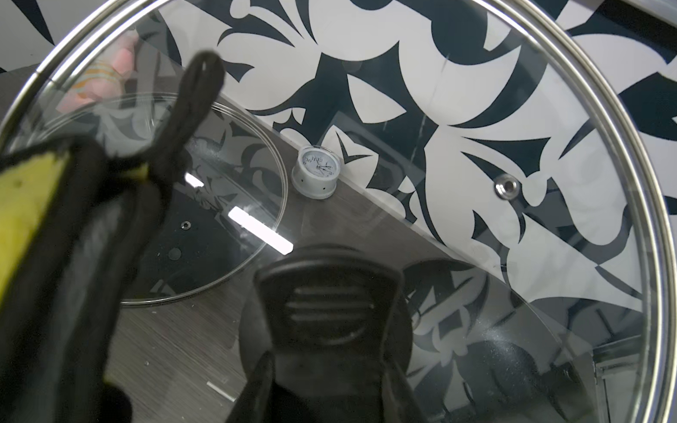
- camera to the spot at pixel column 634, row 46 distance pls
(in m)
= 0.313
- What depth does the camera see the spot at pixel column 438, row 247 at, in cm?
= 55.8
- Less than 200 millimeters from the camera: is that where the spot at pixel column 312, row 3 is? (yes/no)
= no
